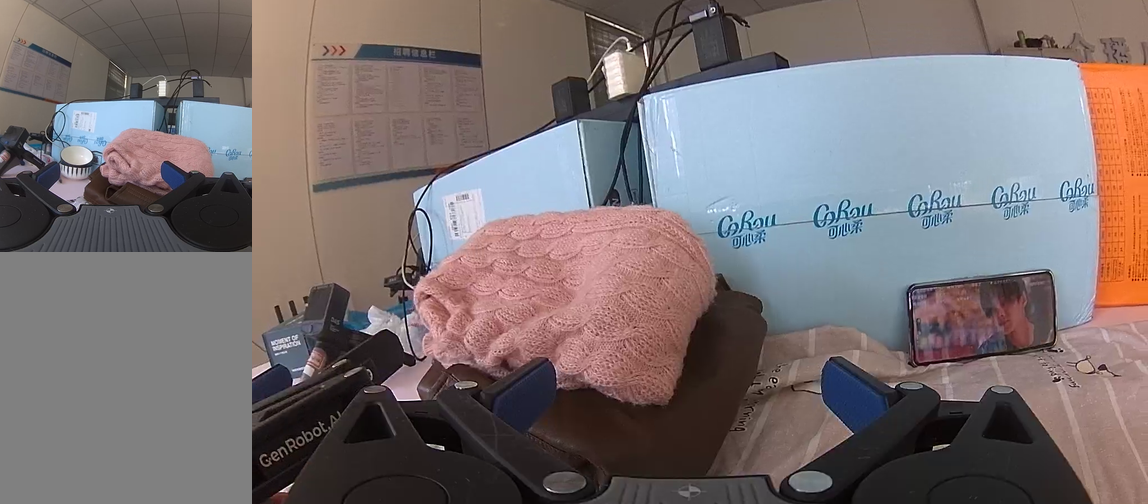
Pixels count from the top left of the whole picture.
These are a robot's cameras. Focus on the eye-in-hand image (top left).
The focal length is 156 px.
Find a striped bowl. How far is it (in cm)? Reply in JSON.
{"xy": [76, 165], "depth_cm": 49.4}
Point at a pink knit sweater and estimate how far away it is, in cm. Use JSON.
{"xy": [154, 154], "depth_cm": 27.2}
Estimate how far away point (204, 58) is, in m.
2.730
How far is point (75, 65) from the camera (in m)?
2.619
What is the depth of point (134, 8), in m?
1.748
